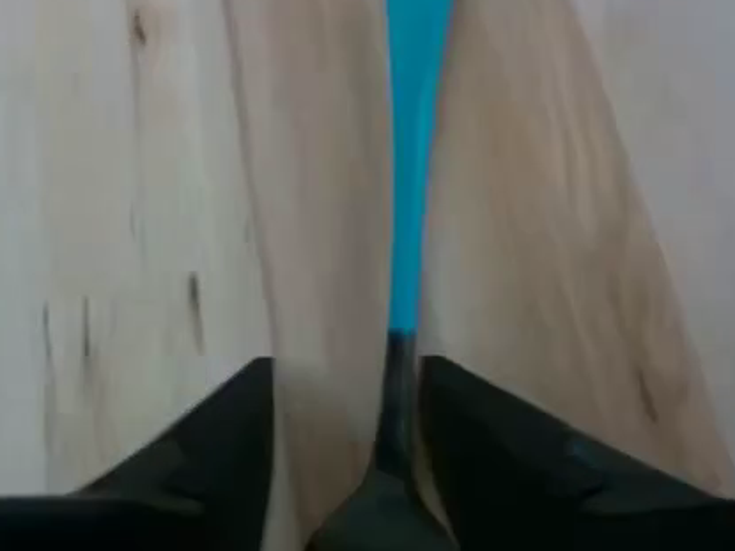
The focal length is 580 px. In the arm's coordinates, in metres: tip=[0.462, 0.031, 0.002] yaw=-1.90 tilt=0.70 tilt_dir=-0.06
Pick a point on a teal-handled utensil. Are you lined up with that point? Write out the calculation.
Teal-handled utensil: at (379, 550)
Going straight down, the gripper lands at: (349, 383)
Gap right in the picture: about 0.005 m
Gap up in the picture: about -0.029 m
Picture right, in the arm's axes = (cos(yaw), sin(yaw)) = (cos(-1.90), sin(-1.90)) = (-0.323, -0.946)
Picture up, in the arm's axes = (-sin(yaw), cos(yaw)) = (0.946, -0.323)
Move = gap right * picture right + gap up * picture up = 0.005 * (-0.323, -0.946) + (-0.029) * (0.946, -0.323) = (-0.029, 0.005) m
New position = tip + move = (0.462, 0.031) + (-0.029, 0.005) = (0.433, 0.036) m
Length of the move = sqrt((-0.029)^2 + 0.005^2) = 0.029 m
Lined up (within 0.02 m)? 0.029 >= 0.02, so no
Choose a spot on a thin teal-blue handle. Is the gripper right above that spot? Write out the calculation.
Thin teal-blue handle: at (422, 45)
Going straight down, the gripper lands at: (349, 383)
Gap right in the picture: about 0.018 m
Gap up in the picture: about 0.067 m
Picture right, in the arm's axes = (cos(yaw), sin(yaw)) = (cos(-1.90), sin(-1.90)) = (-0.323, -0.946)
Picture up, in the arm's axes = (-sin(yaw), cos(yaw)) = (0.946, -0.323)
Move = gap right * picture right + gap up * picture up = 0.018 * (-0.323, -0.946) + 0.067 * (0.946, -0.323) = (0.058, -0.039) m
New position = tip + move = (0.462, 0.031) + (0.058, -0.039) = (0.520, -0.008) m
Length of the move = sqrt(0.058^2 + (-0.039)^2) = 0.070 m
Lined up (within 0.02 m)? 0.070 >= 0.02, so no
